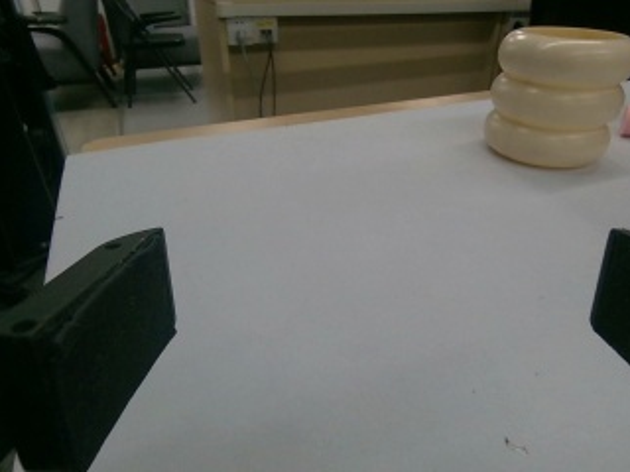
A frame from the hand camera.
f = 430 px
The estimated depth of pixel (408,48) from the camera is 1627 mm.
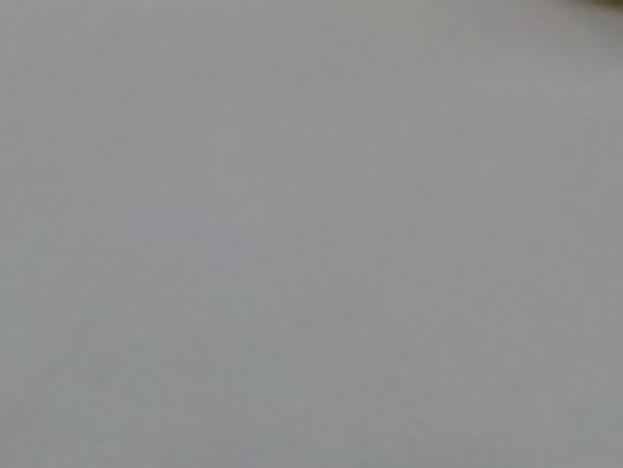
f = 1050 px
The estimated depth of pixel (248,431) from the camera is 194 mm.
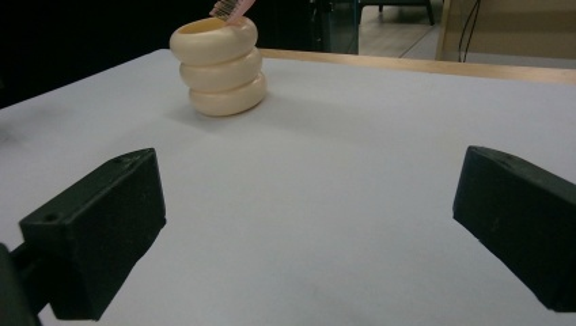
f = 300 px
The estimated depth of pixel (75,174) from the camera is 309 mm.
